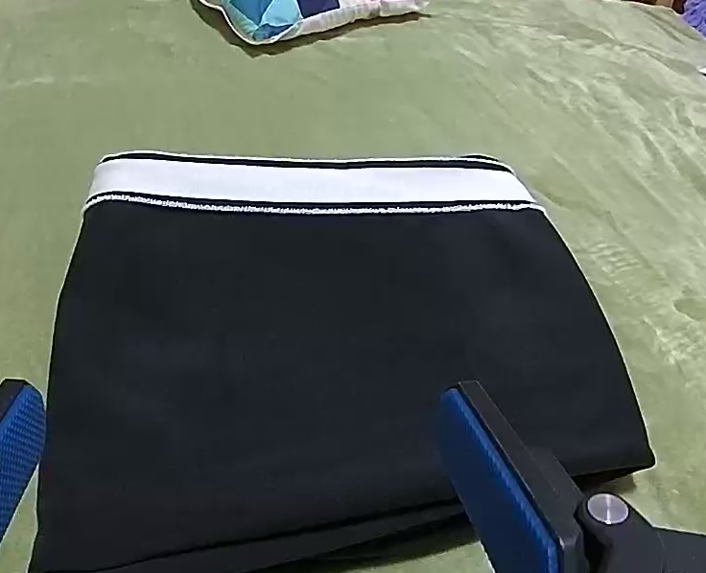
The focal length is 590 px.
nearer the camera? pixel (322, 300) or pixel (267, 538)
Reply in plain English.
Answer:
In this photo, of pixel (322, 300) and pixel (267, 538), the one closer to the camera is pixel (267, 538).
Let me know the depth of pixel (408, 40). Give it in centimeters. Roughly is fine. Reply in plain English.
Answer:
Measured from the camera, pixel (408, 40) is 80 cm away.
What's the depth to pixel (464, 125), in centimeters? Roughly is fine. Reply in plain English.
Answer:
In this image, the depth of pixel (464, 125) is roughly 64 cm.
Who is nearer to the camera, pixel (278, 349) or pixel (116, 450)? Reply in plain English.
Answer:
In the comparison between pixel (278, 349) and pixel (116, 450), the closer to the camera is pixel (116, 450).
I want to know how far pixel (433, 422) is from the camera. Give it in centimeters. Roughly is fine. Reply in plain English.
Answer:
In camera coordinates, pixel (433, 422) has a depth of 30 cm.
